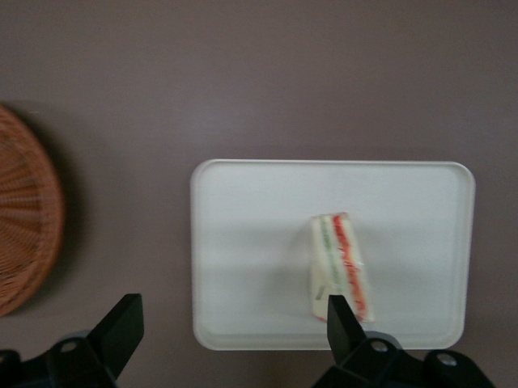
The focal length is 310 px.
The sandwich at 340,267 lies to the gripper's right.
The approach-axis offset between the TCP and the sandwich at 340,267 is 8.6 in.
For the fingers to line up with the basket at 24,219, the hand should shift 11.6 in left.
The axial distance from the jaws to the basket at 24,219 is 9.7 in.
